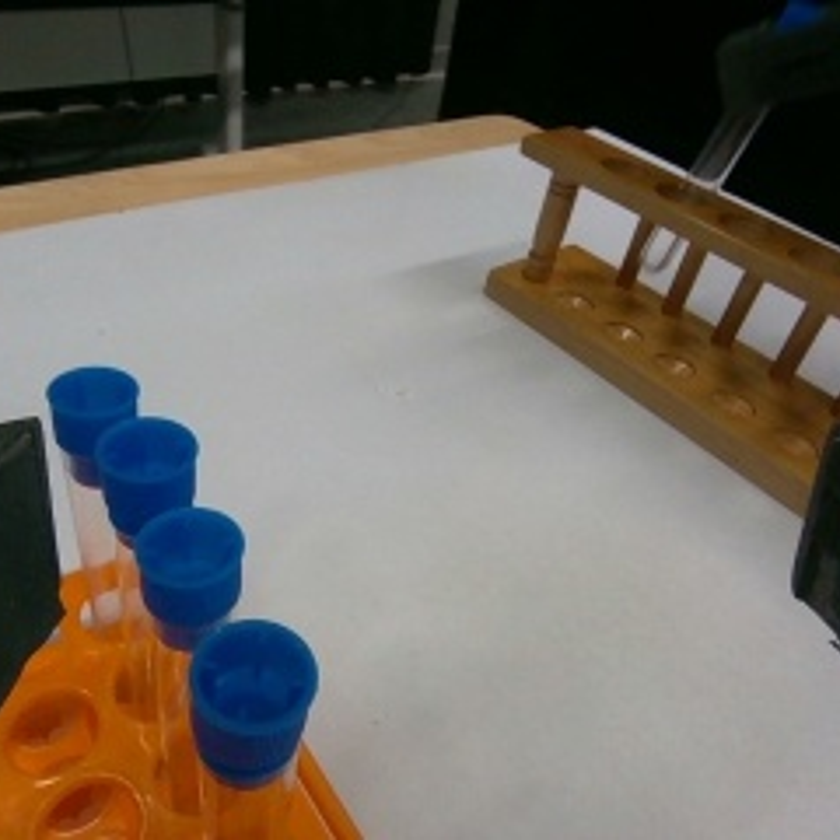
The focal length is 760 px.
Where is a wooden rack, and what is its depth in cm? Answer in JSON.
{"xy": [736, 397], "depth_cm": 33.2}
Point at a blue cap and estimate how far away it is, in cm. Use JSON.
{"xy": [253, 666], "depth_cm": 10.2}
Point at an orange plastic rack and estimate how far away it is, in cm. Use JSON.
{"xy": [50, 782], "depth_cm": 14.9}
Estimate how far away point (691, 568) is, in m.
0.273
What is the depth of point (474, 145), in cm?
61.5
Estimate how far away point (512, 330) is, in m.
0.380
